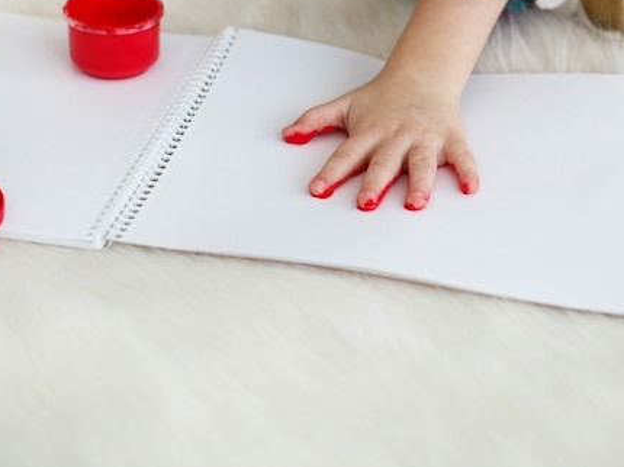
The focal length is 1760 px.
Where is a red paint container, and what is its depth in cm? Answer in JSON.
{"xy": [113, 31], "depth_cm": 109.1}
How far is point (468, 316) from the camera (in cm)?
95.5
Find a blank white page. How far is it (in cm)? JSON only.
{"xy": [540, 193], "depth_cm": 102.7}
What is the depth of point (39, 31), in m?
1.163
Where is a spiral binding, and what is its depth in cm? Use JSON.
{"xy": [161, 147], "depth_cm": 104.8}
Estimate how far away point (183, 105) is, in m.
1.085
